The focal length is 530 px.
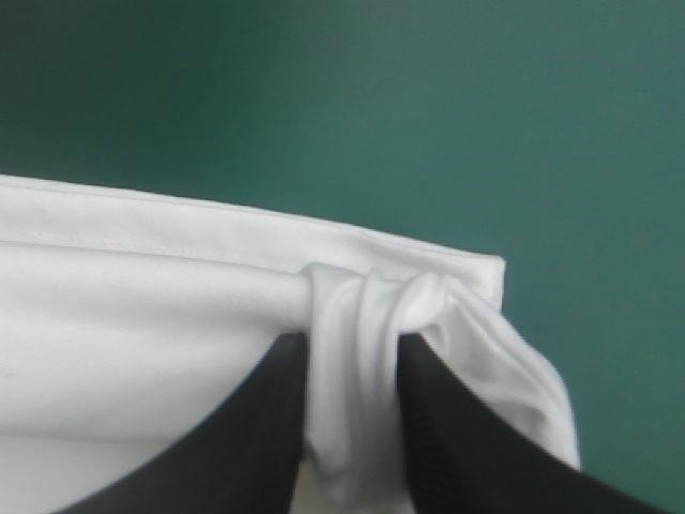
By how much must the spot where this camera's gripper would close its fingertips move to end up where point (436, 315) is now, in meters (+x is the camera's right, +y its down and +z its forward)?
(0.021, -0.012, 0.005)

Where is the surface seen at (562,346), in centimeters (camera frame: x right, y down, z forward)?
(6.8, 3.5, 16.3)

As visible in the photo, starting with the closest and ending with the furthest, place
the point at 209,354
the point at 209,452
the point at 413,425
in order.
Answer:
the point at 209,452 < the point at 413,425 < the point at 209,354

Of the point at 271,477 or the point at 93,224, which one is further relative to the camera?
the point at 93,224

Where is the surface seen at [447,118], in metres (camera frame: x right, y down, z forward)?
(0.033, -0.036, 0.166)

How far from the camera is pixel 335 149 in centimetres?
16.7

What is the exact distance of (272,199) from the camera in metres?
0.166

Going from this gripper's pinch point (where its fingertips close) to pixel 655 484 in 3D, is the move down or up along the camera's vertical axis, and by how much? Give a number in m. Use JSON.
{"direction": "down", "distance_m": 0.044}

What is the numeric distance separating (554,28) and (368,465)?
139 millimetres

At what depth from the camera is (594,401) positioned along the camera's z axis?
162 mm

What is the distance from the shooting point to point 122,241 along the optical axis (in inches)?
6.23

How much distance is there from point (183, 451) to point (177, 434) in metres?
0.066

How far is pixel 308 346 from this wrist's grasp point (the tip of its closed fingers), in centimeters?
1.1

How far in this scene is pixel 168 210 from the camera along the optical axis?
0.526 ft

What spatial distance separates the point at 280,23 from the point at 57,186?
0.086m

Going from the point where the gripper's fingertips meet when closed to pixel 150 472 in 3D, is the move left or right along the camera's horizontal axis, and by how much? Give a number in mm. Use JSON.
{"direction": "left", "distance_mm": 26}

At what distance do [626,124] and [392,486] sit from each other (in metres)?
0.127

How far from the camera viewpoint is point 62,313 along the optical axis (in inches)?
5.39

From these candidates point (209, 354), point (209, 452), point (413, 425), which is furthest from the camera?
point (209, 354)

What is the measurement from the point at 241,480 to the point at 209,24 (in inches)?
5.69

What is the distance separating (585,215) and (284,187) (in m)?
0.094

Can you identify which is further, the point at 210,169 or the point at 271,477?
the point at 210,169

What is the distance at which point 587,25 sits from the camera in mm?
166

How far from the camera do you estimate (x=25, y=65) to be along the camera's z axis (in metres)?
0.170

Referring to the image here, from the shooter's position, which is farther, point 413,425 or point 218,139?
point 218,139

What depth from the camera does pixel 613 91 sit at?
0.165 metres

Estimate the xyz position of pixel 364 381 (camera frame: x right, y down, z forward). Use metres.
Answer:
(0.005, 0.032, 0.114)
